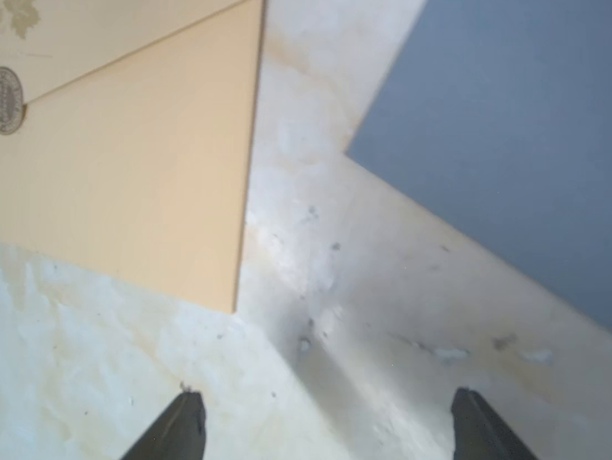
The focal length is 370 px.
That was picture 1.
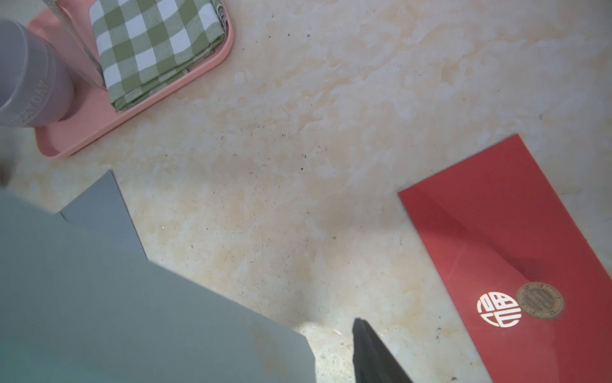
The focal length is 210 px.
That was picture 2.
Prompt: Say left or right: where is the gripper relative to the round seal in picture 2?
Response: left

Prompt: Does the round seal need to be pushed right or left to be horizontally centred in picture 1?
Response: right

